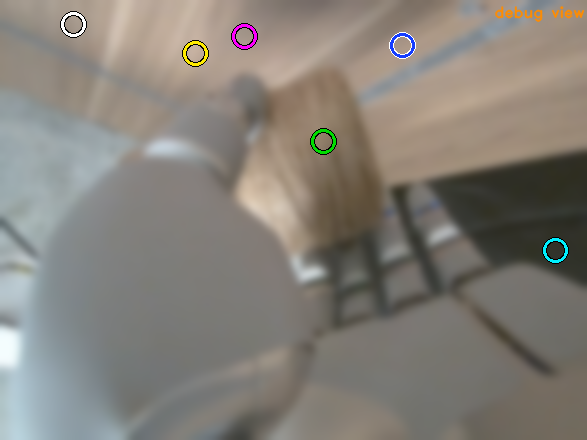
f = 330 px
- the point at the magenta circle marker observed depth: 36.8 cm
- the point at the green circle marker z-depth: 12.7 cm
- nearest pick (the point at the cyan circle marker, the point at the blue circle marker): The point at the blue circle marker
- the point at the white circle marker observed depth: 41.3 cm
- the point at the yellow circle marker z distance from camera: 41.6 cm
